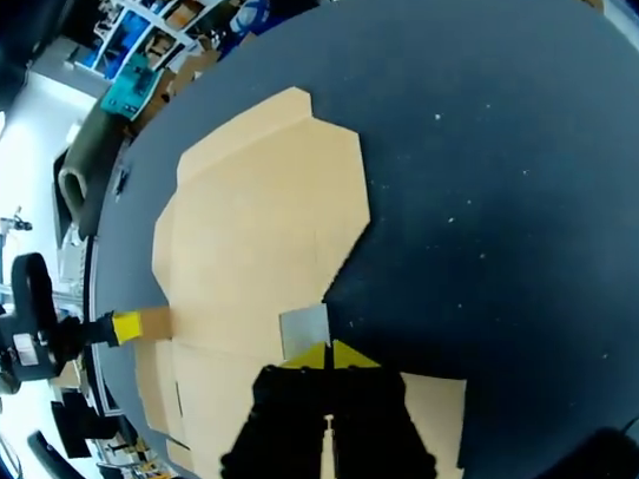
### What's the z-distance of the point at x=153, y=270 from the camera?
I'd estimate 257mm.

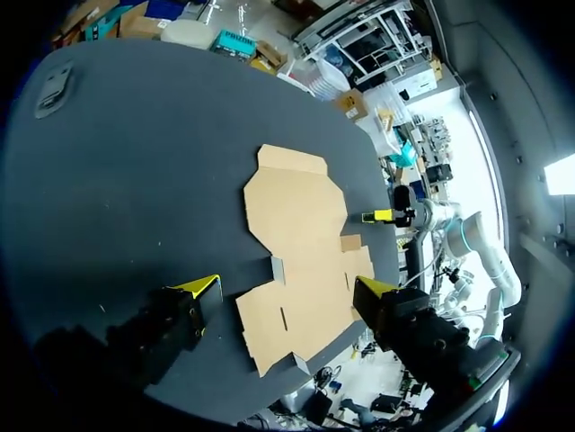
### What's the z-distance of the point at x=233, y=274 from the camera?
I'd estimate 231mm.

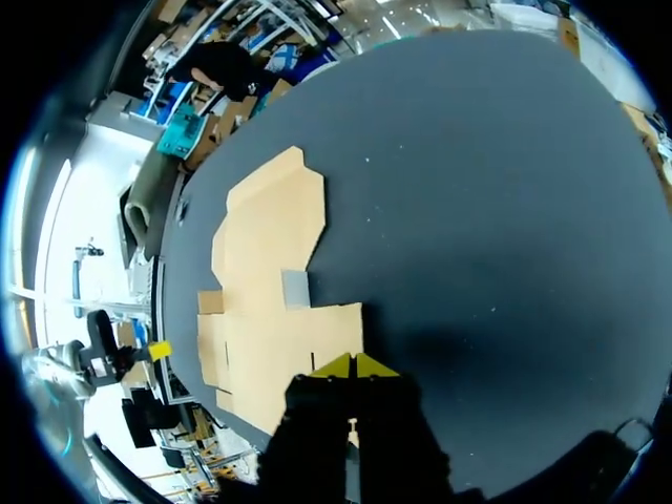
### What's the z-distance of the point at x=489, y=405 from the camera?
I'd estimate 124mm.

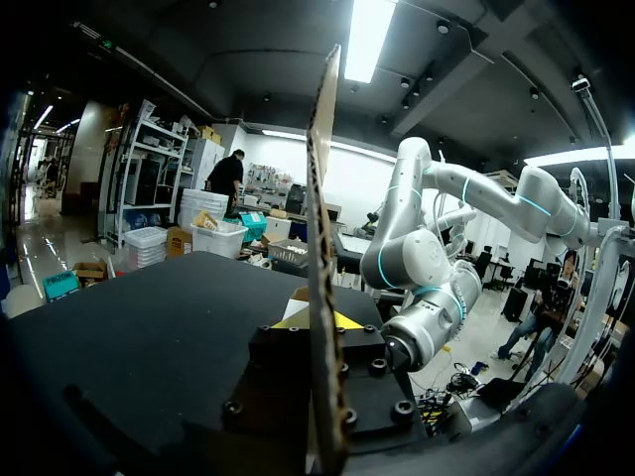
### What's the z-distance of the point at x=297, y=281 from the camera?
I'd estimate 676mm.

